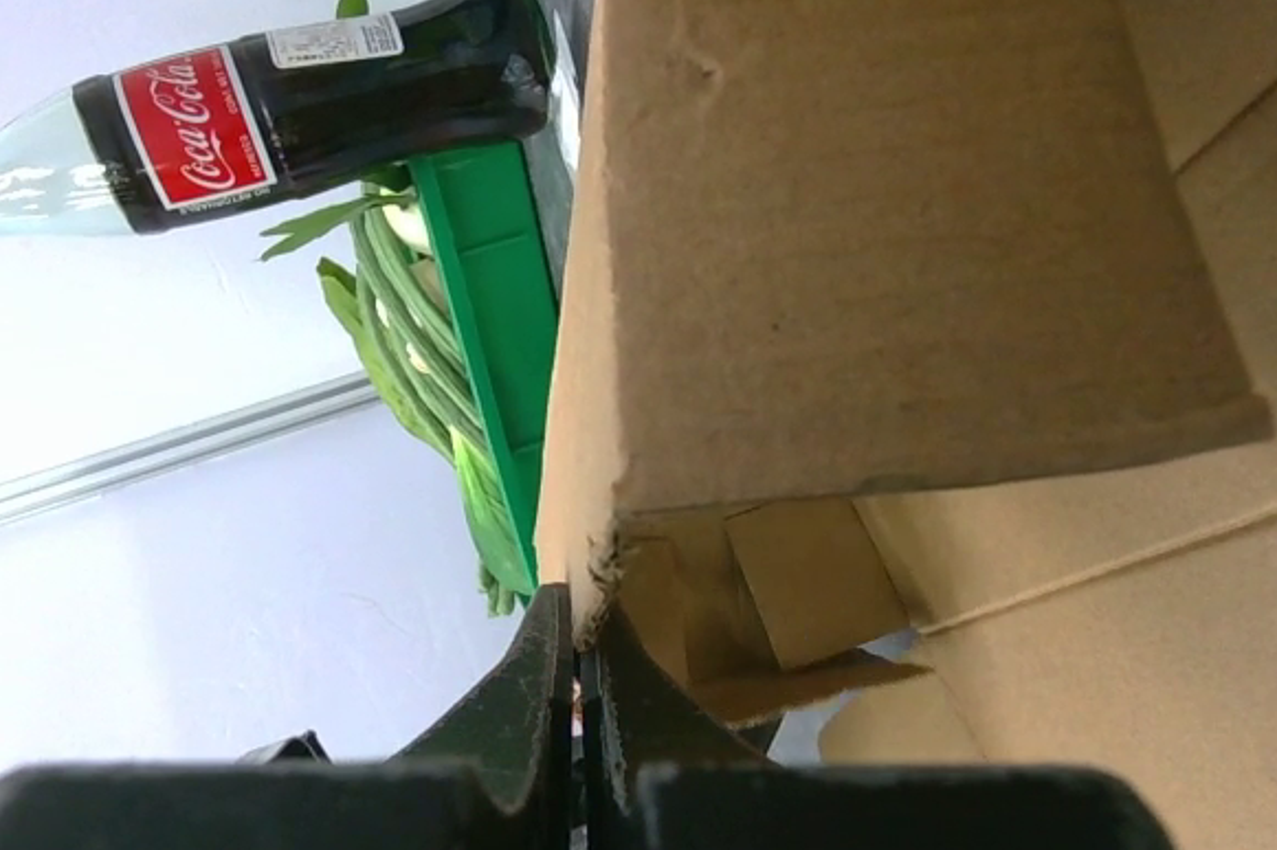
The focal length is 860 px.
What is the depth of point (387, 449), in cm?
91.5
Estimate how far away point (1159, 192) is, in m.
0.09
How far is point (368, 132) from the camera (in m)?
0.35
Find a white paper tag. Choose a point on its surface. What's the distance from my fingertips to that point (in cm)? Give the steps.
Where the fingertips would meet: at (576, 607), depth ≈ 14.9 cm
White paper tag: at (357, 38), depth ≈ 34.0 cm
Forward = object depth - fingertip depth = 34.0 - 14.9 = 19.1 cm
Right of the fingertips ≈ -9.0 cm
Down from the fingertips ≈ -20.3 cm
Distance = sqrt(forward^2 + right^2 + down^2) = sqrt(19.1^2 + (-9.0)^2 + (-20.3)^2) = 29.3 cm
